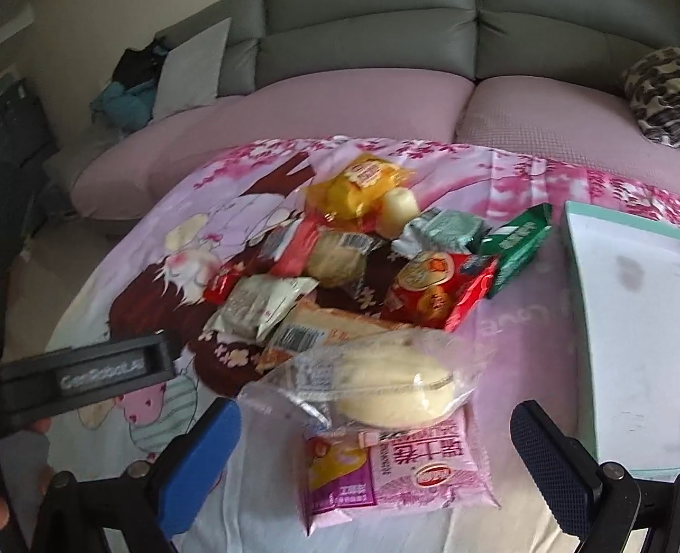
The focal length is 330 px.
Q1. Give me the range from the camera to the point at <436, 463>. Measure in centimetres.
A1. 13.1

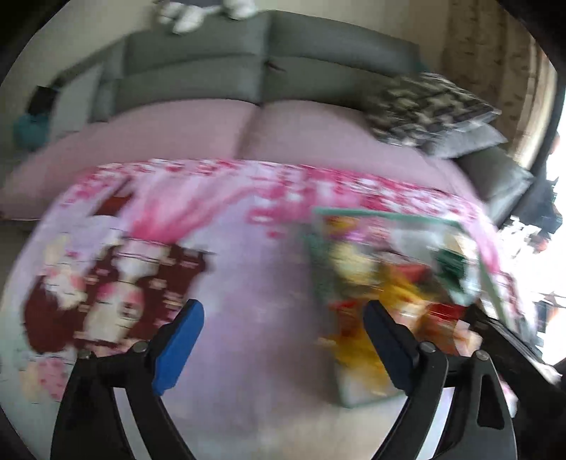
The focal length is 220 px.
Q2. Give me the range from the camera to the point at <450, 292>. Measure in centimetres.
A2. 18.9

